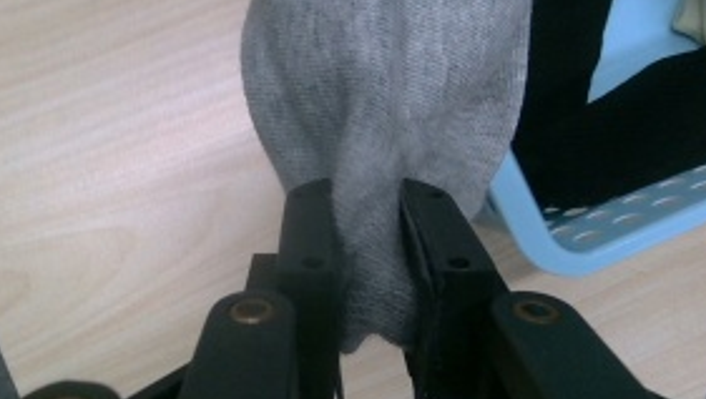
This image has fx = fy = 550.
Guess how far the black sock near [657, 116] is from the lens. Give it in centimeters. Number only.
24.1
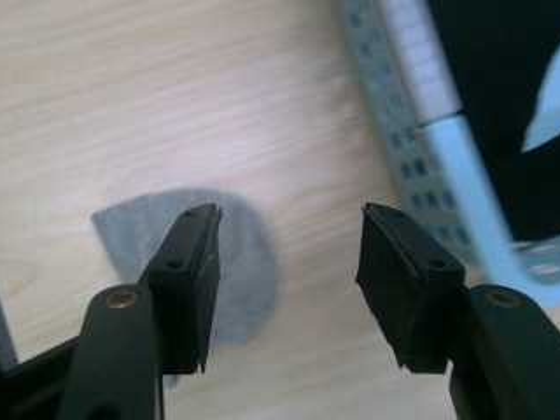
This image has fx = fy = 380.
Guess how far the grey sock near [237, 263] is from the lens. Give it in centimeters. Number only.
19.3
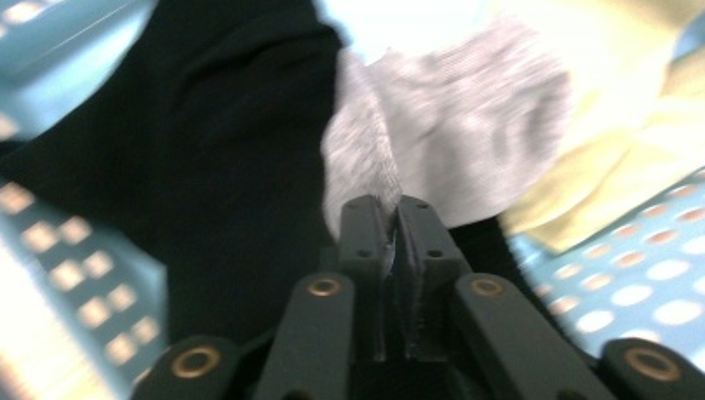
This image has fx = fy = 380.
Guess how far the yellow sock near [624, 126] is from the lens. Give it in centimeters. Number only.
15.4
